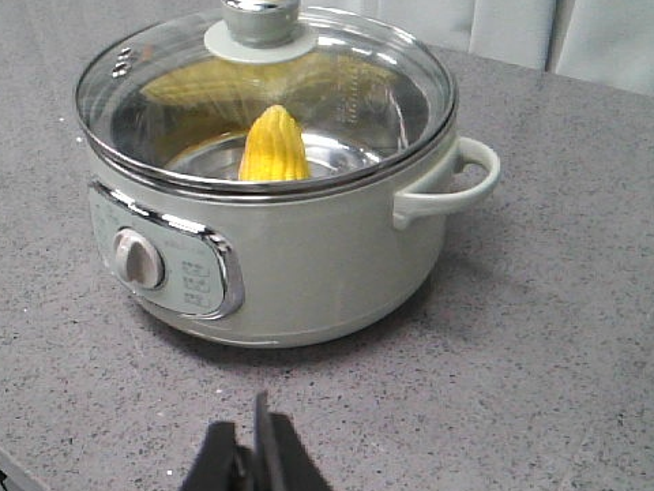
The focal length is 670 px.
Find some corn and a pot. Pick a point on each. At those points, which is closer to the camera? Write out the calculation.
Corn: pixel (274, 156), depth: about 45.8 cm
Pot: pixel (289, 262), depth: about 37.2 cm
Comparison: 37.2 < 45.8
Closer: pot
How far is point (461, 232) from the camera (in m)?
0.528
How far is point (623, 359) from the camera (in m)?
0.426
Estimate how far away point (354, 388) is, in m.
0.424
